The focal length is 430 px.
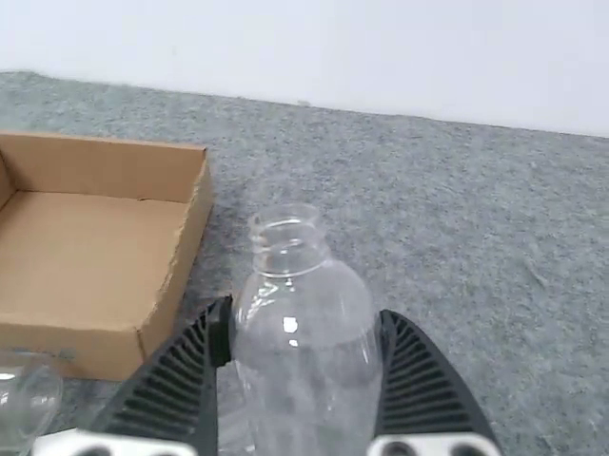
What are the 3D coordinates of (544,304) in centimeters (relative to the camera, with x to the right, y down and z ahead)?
(15.8, 5.2, 29.5)

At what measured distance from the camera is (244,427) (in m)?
0.205

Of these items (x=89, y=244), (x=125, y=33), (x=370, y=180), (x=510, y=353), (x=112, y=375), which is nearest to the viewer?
(x=112, y=375)

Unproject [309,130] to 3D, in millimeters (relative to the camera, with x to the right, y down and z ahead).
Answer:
(-4, -98, 427)

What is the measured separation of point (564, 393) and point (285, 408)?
0.203 meters

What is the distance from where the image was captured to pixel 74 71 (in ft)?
1.514

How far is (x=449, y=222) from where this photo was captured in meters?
0.347

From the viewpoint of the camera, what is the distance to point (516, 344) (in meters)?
0.272

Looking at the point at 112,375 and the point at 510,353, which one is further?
the point at 510,353

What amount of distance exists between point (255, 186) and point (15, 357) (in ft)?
0.673

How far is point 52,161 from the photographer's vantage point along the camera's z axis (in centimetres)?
31.6

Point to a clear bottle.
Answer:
[287, 249]

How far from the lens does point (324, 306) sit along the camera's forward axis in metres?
0.123

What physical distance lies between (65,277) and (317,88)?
0.299 metres

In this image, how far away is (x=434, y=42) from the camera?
0.412m

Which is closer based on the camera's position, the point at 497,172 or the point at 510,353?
the point at 510,353

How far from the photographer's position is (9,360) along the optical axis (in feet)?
0.662

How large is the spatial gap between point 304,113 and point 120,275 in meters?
0.253

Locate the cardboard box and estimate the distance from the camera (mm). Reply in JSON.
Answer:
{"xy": [108, 164], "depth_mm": 318}
